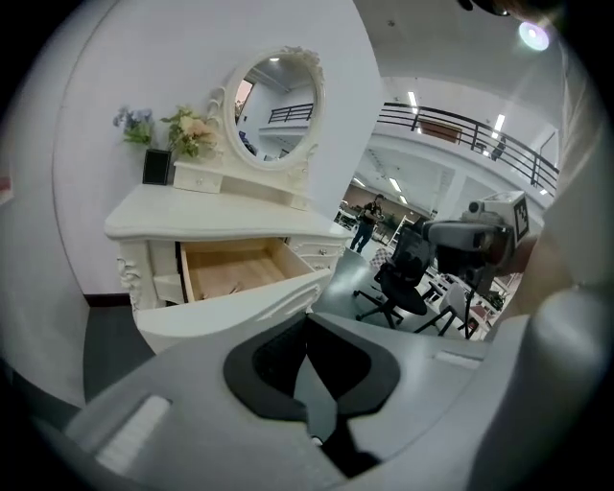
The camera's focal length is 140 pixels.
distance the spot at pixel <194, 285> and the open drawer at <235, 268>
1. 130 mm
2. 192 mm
1.
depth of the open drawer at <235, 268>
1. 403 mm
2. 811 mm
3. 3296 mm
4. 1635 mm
1.
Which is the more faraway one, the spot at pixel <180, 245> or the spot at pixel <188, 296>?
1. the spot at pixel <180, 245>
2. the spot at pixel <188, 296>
1.
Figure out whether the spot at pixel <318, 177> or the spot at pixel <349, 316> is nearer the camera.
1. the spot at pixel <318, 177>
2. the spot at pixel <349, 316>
1.
